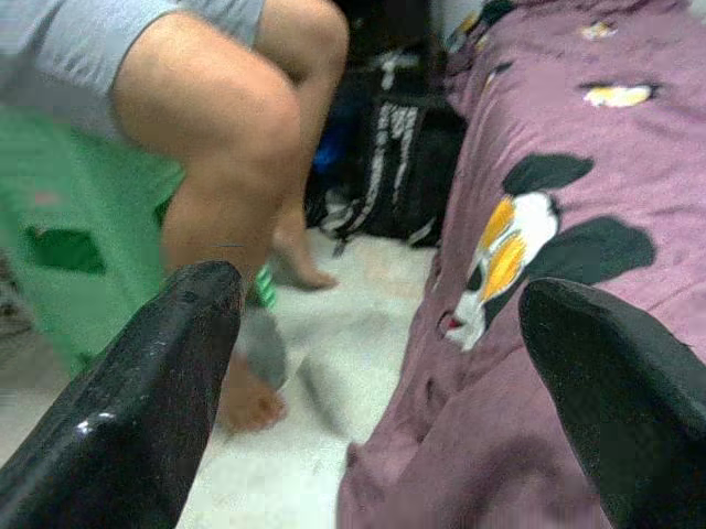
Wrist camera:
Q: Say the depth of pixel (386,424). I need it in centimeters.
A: Looks like 70.9 cm.
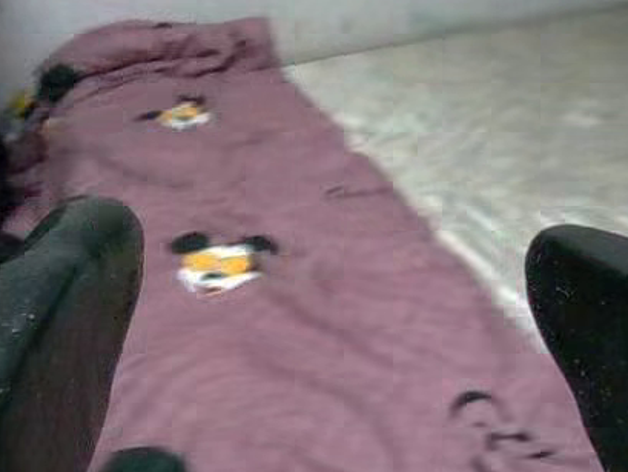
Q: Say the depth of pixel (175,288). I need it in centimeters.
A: Looks like 71.6 cm.
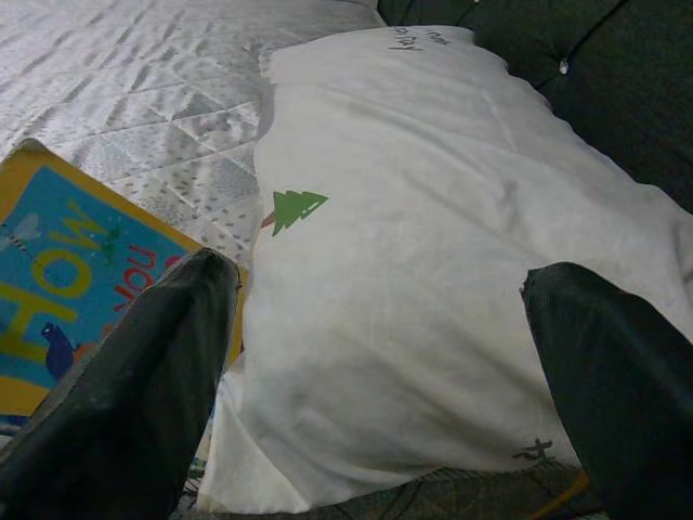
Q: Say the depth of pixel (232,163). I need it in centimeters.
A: Looks like 55.6 cm.
